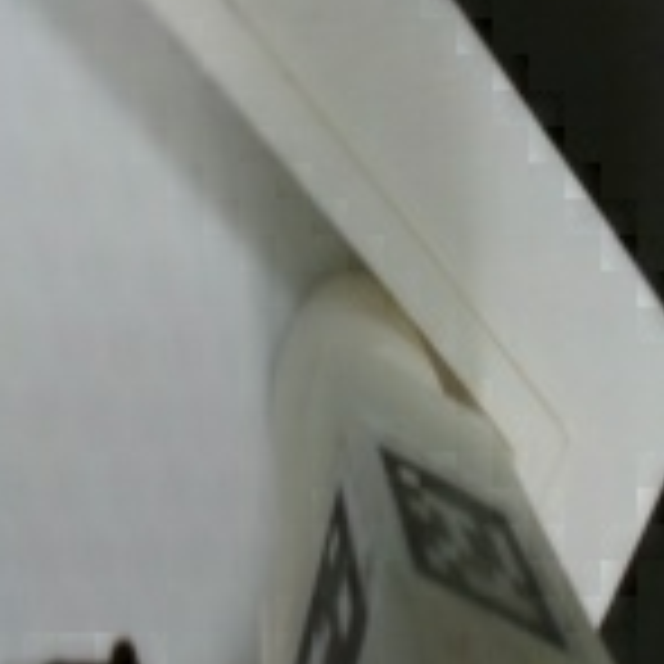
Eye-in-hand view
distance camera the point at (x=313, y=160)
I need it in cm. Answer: 11
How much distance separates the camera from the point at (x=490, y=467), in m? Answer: 0.11
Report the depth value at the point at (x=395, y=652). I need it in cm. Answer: 7
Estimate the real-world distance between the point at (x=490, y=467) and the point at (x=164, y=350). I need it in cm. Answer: 7
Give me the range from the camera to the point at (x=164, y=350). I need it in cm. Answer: 14
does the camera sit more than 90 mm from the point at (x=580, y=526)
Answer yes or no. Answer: Yes
